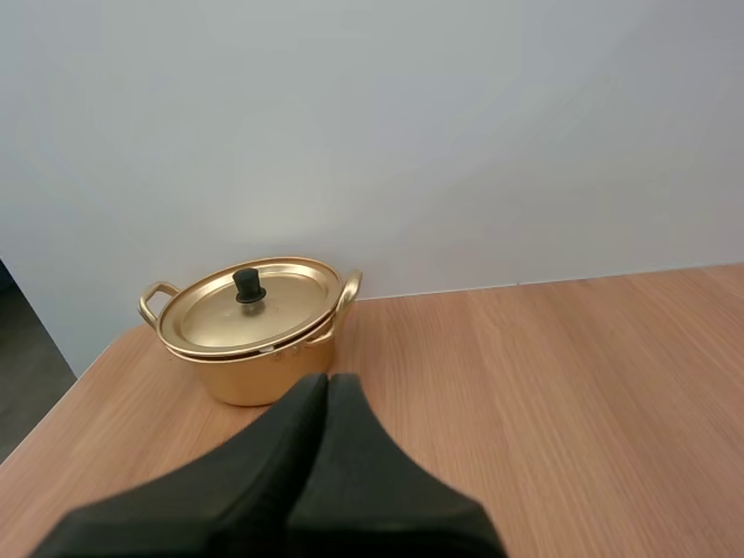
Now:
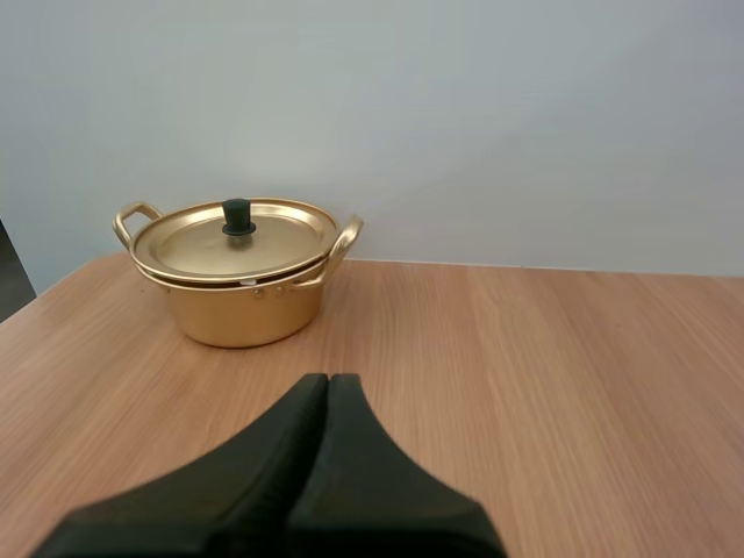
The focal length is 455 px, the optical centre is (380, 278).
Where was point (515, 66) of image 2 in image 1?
[481, 108]
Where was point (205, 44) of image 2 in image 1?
[197, 131]
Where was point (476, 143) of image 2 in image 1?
[456, 180]
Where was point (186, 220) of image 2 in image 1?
[202, 291]
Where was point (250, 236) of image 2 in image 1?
[262, 301]
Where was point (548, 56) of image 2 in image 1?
[509, 95]
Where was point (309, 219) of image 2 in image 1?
[314, 273]
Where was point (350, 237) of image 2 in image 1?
[352, 291]
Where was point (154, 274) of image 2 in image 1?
[181, 353]
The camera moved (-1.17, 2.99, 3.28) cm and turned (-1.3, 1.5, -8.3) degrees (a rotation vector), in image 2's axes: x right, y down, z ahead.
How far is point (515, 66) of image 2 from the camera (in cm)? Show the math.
Same point in image 1: (481, 108)
Lens distortion: small
Corrected for the turn = (481, 108) rotated by (1.3, -1.5, 8.3) degrees = (494, 113)
Disparity in y = 113 - 66 = 47 px
Pixels from centre = 113 - 278 = -165 px
Depth = (focal length * move down - pixels from centre * move ahead) / disparity = (455 * 2.99 - (-165) * 3.28) / 47 = (1360.45 - (-541.2)) / 47 = 1901.65 / 47 = 40.5 cm
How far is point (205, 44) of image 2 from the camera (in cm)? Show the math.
Same point in image 1: (197, 131)
Lens distortion: small
Corrected for the turn = (197, 131) rotated by (1.3, -1.5, 8.3) degrees = (206, 92)
Disparity in y = 92 - 44 = 48 px
Pixels from centre = 92 - 278 = -186 px
Depth = (focal length * move down - pixels from centre * move ahead) / disparity = (455 * 2.99 - (-186) * 3.28) / 48 = (1360.45 - (-610.08)) / 48 = 1970.53 / 48 = 41.1 cm
